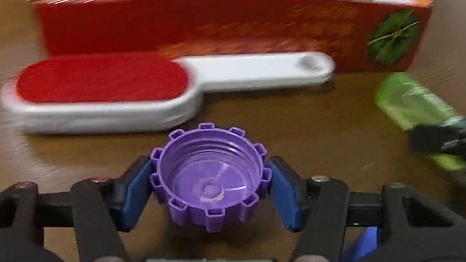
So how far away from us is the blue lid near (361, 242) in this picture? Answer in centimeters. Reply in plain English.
The depth of the blue lid near (361, 242) is 14.7 cm.
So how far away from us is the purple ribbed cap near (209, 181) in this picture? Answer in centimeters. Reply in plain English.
The depth of the purple ribbed cap near (209, 181) is 15.1 cm.
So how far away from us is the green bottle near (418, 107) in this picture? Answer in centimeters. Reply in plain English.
The depth of the green bottle near (418, 107) is 21.7 cm.
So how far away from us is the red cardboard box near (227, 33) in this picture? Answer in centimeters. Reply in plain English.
The depth of the red cardboard box near (227, 33) is 25.0 cm.
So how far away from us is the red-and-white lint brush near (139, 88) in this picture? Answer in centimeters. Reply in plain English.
The depth of the red-and-white lint brush near (139, 88) is 21.5 cm.
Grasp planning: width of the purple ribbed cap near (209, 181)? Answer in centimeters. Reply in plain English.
A gripper closing on the purple ribbed cap near (209, 181) needs an opening of about 4.8 cm.
